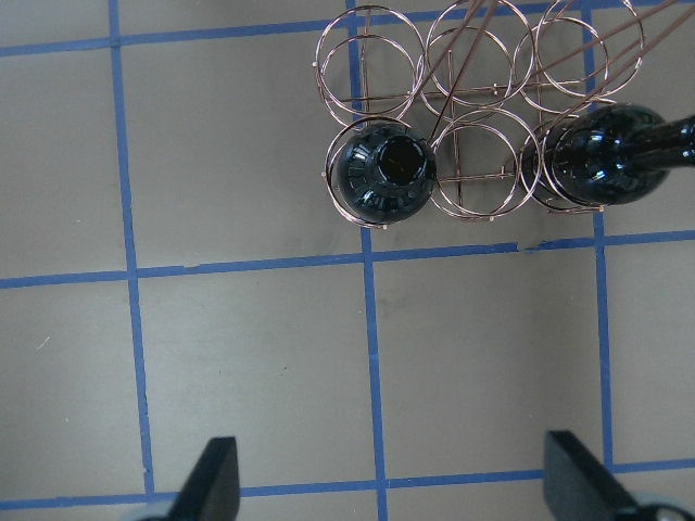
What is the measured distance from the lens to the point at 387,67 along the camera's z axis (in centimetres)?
51.2

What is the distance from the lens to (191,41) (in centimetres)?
51.3

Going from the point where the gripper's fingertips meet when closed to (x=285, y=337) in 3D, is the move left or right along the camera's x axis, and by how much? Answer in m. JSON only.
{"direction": "left", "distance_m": 0.083}

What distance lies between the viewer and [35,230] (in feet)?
1.714

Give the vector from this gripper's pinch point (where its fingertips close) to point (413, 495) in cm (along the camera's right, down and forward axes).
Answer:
(5.2, 19.2, 37.0)

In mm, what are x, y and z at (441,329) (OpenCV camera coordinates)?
(91, 75, 522)

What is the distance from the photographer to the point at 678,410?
52.2 cm

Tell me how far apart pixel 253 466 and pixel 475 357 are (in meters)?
0.260

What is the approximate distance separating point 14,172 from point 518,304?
54.2 cm

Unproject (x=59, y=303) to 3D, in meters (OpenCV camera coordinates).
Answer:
(-0.310, 0.048, 0.526)

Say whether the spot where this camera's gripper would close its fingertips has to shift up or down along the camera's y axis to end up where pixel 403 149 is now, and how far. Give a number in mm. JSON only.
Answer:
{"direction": "up", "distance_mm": 116}

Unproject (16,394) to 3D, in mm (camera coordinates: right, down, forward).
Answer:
(-358, 146, 530)

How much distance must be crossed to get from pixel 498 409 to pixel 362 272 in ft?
0.665

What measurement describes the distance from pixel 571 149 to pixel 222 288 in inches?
13.91

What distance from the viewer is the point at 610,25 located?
510 mm

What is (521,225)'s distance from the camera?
51.7cm

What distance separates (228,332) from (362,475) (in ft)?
0.678

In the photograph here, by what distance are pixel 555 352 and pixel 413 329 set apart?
0.491 feet

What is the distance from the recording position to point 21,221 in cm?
52.2

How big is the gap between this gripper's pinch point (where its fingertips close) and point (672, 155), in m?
0.238

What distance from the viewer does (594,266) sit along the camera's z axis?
517 mm

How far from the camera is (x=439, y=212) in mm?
518
